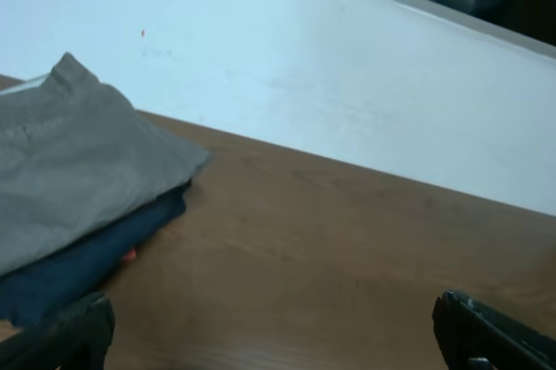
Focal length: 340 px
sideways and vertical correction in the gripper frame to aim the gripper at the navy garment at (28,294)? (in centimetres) Left by 22.9 cm and down by 15.4 cm.
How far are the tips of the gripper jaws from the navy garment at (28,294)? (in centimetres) Approximately 32.3 cm.
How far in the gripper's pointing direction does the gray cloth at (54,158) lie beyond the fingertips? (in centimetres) Approximately 27.5 cm.
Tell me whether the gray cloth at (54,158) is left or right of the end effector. Left.
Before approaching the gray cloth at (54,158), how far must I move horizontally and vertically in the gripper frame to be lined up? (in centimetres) Left by 24.1 cm and down by 6.0 cm.
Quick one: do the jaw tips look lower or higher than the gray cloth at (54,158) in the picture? Lower.
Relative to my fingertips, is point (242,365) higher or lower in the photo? Lower.
